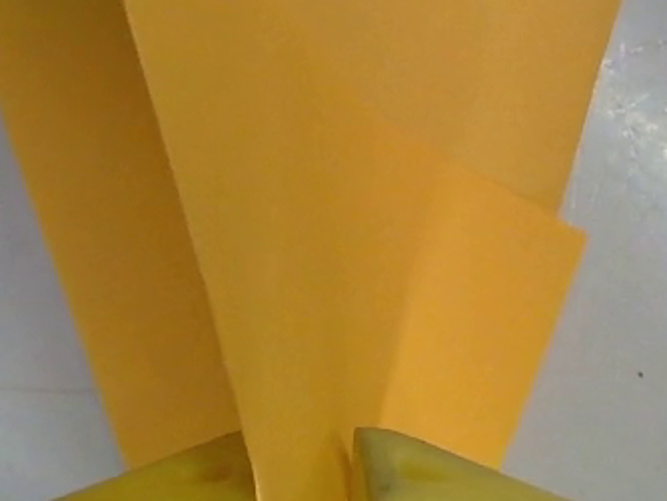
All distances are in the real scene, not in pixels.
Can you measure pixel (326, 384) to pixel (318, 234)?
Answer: Around 2.1 centimetres.
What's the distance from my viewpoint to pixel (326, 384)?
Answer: It's 10.2 centimetres away.
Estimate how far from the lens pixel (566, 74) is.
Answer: That's 12.1 centimetres.
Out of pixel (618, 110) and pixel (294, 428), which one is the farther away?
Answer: I'd go with pixel (618, 110).
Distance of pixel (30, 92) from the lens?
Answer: 11.3 centimetres.
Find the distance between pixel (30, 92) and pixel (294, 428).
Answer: Roughly 6.3 centimetres.
